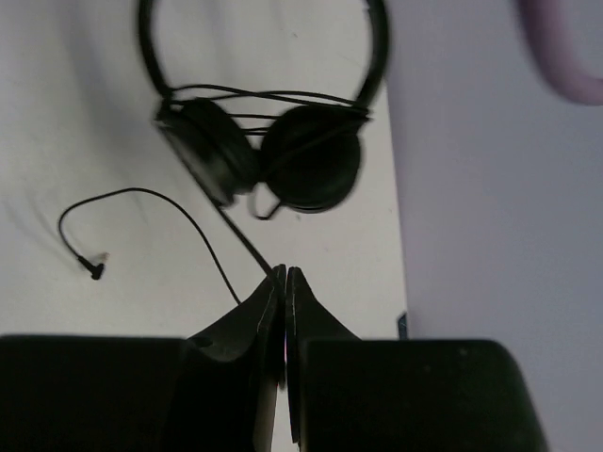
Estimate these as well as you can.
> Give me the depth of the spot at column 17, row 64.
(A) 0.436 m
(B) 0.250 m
(B)
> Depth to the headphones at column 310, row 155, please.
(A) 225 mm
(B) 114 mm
(A)
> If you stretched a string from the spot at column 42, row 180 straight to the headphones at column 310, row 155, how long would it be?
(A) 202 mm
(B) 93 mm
(A)
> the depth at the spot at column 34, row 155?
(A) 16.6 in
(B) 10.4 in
(B)
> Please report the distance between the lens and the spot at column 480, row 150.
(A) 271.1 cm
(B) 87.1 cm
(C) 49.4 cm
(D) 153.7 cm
(C)
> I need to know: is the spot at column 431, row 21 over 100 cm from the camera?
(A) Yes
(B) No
(B)
